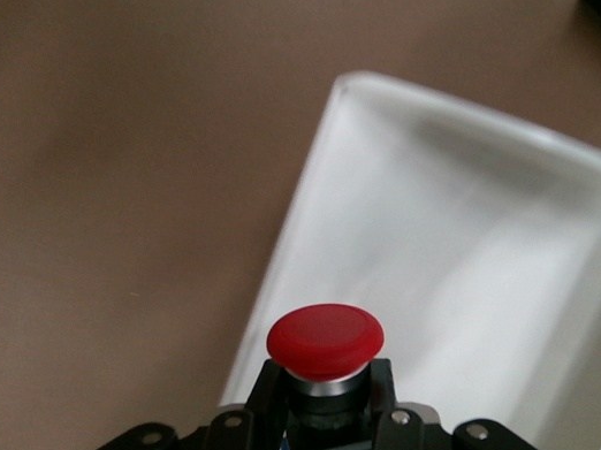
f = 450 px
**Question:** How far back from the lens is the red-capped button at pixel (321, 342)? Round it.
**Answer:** Close to 6 inches.

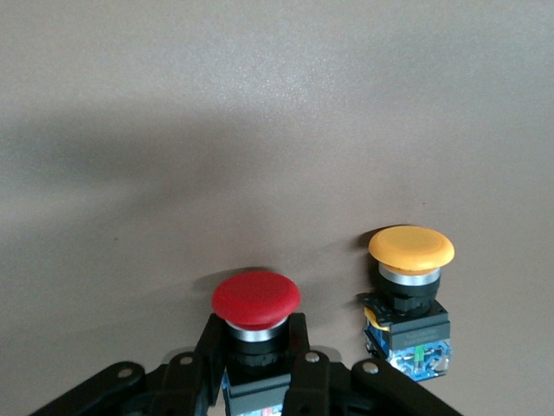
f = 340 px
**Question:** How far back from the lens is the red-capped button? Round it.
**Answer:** Close to 6 inches.

